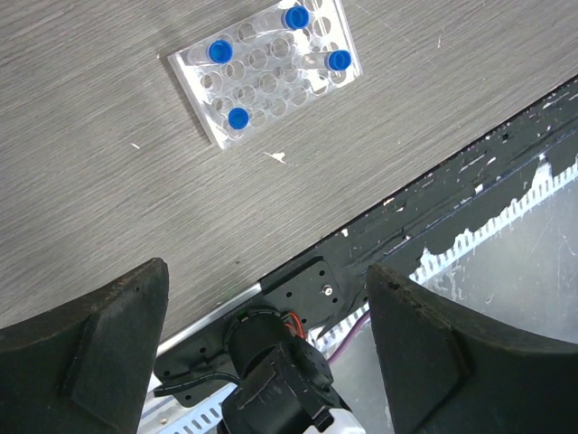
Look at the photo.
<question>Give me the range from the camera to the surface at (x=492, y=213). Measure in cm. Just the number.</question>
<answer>48.0</answer>
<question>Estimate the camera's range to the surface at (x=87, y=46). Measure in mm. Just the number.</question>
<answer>267</answer>
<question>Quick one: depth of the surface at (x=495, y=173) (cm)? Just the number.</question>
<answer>46.4</answer>
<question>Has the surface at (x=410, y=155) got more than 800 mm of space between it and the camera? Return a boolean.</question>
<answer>false</answer>
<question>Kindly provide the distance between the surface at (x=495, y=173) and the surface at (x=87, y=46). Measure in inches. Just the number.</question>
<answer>17.1</answer>
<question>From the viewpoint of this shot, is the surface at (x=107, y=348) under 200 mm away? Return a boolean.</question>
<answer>true</answer>
